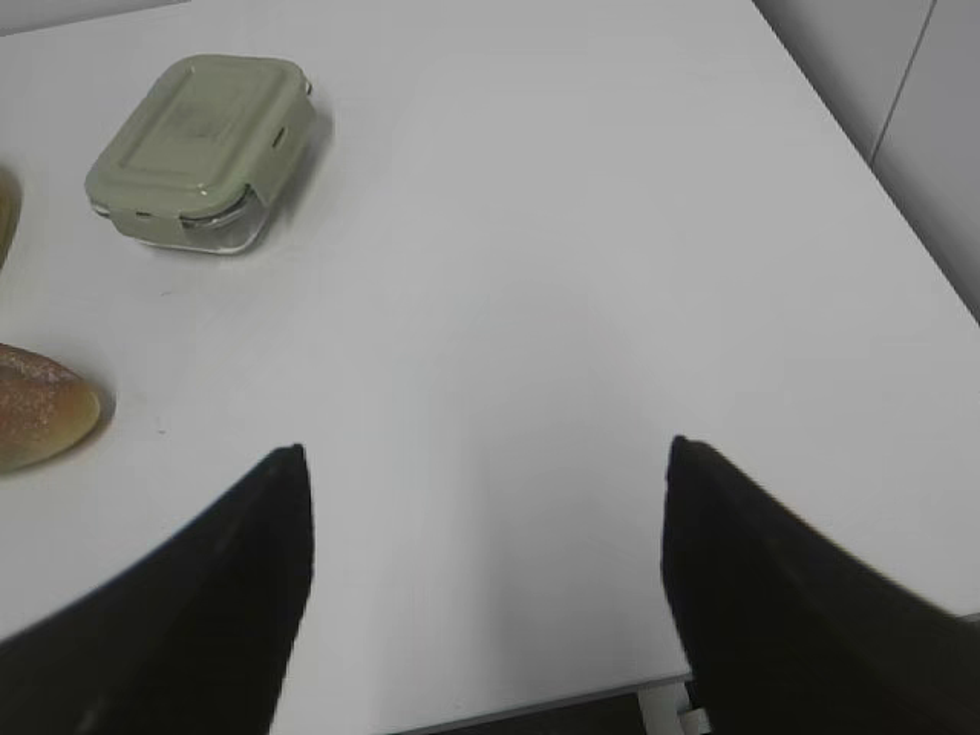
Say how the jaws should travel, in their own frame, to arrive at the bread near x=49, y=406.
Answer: left: 20.6 cm, then down: 10.7 cm, then forward: 22.5 cm
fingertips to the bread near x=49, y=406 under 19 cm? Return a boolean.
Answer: false
